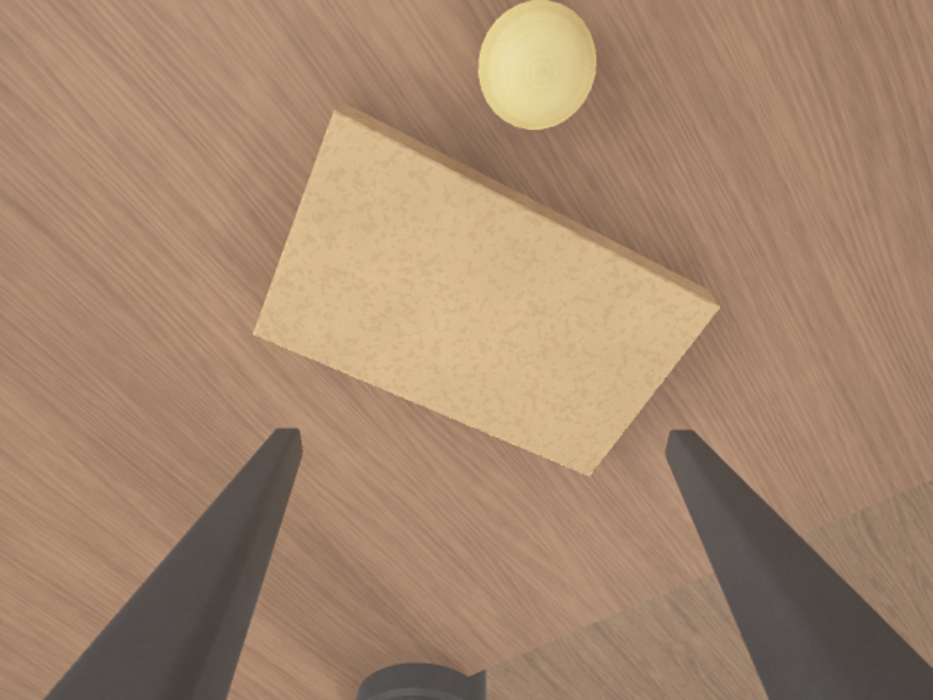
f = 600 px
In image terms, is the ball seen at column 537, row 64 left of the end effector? no
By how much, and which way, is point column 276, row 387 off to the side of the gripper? 10 cm left, approximately.
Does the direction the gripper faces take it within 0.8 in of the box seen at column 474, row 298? yes
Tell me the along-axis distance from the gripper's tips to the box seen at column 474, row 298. Roughly 8 cm ahead of the tips.
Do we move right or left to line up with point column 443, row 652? I'm going with left.
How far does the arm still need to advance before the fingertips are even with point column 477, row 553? 10 cm.
